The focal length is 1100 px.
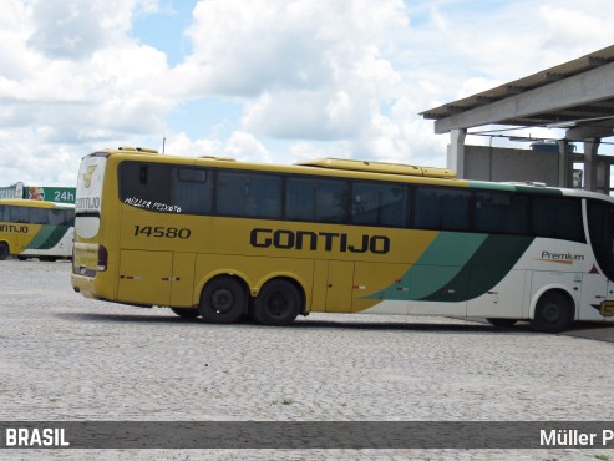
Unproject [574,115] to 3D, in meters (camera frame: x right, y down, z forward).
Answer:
(8.08, -3.48, 33.37)

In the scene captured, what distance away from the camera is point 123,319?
19999 mm

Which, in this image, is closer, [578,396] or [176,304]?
[578,396]

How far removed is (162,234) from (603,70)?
1251 centimetres

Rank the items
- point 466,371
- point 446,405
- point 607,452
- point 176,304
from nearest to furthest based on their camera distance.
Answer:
point 607,452 → point 446,405 → point 466,371 → point 176,304

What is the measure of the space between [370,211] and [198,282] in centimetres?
358

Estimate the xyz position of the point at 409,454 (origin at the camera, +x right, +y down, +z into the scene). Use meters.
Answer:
(0.74, 1.62, 7.98)

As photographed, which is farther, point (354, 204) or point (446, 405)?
point (354, 204)

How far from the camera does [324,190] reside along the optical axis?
66.7 feet

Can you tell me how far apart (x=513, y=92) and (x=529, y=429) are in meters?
22.7

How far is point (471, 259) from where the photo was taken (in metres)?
21.3

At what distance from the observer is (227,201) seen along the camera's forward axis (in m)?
19.8

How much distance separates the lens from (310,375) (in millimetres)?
12302

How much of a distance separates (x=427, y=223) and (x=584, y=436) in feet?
39.7

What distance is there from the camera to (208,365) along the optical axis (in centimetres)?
1272

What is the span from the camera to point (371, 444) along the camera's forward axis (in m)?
8.30

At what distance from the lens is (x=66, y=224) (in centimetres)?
5378

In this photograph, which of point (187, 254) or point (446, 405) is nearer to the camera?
point (446, 405)

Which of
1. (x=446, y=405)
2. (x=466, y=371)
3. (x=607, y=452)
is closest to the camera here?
(x=607, y=452)

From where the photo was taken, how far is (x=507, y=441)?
341 inches

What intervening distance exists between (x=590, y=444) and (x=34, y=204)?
153 ft

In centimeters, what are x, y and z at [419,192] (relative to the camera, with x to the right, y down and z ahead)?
(214, -72, 2100)

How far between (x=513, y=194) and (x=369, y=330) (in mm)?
4108
